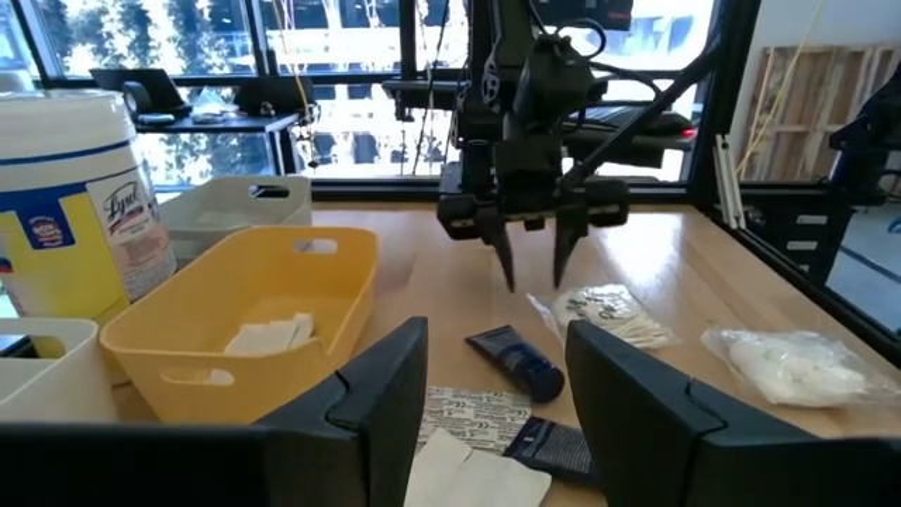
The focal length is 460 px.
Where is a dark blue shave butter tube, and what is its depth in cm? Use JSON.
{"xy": [499, 344], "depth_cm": 37.9}
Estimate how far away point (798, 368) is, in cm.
33.2
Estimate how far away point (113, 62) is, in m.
3.172
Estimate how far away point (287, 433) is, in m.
0.038
